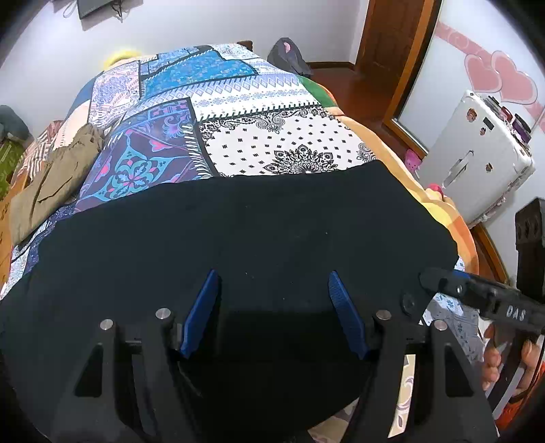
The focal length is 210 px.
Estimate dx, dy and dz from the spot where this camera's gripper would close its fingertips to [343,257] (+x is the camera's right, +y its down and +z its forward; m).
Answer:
(0.052, -0.008, 0.017)

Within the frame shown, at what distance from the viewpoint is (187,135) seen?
0.265 m

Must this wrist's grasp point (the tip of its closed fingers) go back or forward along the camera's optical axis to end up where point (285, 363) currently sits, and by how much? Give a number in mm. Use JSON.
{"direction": "back", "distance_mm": 27}

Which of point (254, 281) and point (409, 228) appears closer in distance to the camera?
point (254, 281)

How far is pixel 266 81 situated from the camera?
344 mm

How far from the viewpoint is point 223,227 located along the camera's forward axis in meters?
0.143

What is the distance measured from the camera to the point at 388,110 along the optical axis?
1069mm

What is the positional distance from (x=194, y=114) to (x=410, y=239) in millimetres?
332

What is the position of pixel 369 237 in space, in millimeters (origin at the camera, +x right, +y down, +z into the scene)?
(81, 14, 165)

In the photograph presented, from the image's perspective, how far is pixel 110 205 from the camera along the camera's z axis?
0.466 ft

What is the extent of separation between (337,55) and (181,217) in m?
2.336

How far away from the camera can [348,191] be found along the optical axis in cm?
20.5

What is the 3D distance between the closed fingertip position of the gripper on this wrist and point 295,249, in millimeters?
24

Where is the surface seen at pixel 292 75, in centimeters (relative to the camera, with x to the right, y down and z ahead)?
(4.1, -30.9, 36.9)

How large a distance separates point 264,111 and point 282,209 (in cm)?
22.7

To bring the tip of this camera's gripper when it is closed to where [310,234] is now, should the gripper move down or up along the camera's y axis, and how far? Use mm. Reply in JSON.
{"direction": "up", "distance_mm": 24}

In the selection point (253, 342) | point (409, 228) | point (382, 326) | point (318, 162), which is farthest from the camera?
point (318, 162)

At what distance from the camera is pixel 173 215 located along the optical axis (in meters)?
0.142

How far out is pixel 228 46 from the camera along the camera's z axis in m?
0.444

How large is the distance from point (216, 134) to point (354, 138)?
0.695ft

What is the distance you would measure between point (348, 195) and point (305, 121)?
0.181 metres

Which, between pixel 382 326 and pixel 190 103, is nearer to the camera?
pixel 382 326

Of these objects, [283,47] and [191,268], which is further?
[283,47]

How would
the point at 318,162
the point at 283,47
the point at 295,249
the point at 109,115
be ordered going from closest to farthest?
1. the point at 295,249
2. the point at 318,162
3. the point at 109,115
4. the point at 283,47

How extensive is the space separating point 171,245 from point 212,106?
0.259 metres

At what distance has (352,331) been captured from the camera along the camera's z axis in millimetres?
73

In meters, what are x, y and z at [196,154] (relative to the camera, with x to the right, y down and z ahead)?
(-0.097, -0.083, 0.244)
